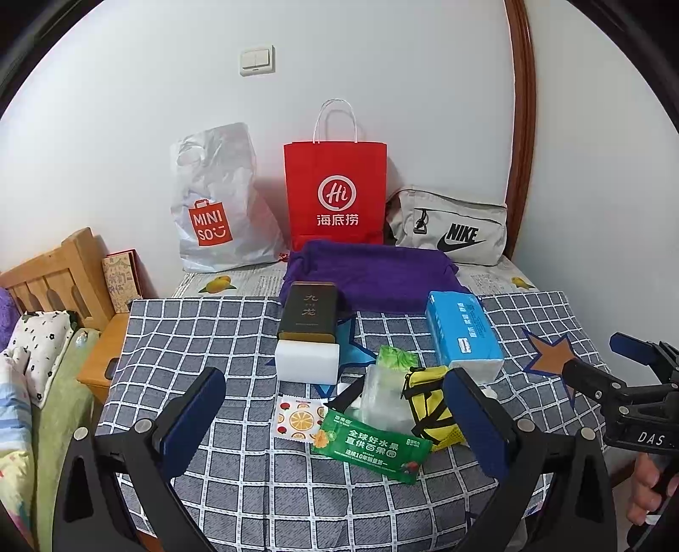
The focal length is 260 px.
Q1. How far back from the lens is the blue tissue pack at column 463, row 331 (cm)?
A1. It's about 33.6 cm away.

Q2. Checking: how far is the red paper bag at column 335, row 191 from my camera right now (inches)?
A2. It's roughly 21.8 in from the lens.

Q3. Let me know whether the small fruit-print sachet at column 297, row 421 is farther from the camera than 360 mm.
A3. No

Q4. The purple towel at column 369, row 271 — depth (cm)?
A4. Its depth is about 57.2 cm.

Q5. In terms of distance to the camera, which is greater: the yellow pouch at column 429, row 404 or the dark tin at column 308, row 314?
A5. The dark tin is farther.

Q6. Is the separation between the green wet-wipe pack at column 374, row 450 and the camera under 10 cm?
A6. No

